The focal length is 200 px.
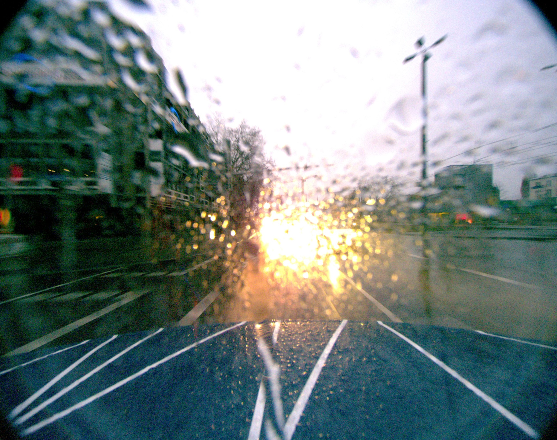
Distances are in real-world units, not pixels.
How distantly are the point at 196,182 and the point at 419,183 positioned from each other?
28.4 m

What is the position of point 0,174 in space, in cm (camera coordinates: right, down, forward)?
(-2340, -401, 1639)

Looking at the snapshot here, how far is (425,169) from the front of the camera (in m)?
15.1

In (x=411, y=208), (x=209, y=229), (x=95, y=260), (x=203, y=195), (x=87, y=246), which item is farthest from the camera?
(x=411, y=208)

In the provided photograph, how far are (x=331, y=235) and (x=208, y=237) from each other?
1390cm

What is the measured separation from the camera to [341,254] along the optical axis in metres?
11.3

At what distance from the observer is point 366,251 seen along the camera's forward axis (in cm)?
944

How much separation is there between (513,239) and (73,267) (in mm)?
22139

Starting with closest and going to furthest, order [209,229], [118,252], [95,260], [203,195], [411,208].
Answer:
[95,260]
[118,252]
[209,229]
[203,195]
[411,208]

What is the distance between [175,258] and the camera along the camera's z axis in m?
9.74

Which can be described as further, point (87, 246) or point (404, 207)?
point (404, 207)

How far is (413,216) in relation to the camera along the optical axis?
190 ft

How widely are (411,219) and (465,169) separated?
1814cm

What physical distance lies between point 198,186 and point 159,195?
13903 mm

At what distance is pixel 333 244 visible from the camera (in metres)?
11.4

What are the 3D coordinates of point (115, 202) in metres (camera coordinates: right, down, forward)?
(-13.30, -1.55, 15.82)

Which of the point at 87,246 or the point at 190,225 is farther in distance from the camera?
the point at 190,225

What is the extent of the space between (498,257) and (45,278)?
16343 mm

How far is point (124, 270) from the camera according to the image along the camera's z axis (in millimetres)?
7450

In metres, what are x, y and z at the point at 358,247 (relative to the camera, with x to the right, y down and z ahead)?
(4.02, 1.29, 10.01)

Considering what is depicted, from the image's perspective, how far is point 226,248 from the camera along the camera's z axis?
12892 millimetres

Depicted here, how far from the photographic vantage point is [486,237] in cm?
1201

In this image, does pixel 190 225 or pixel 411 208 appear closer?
pixel 190 225
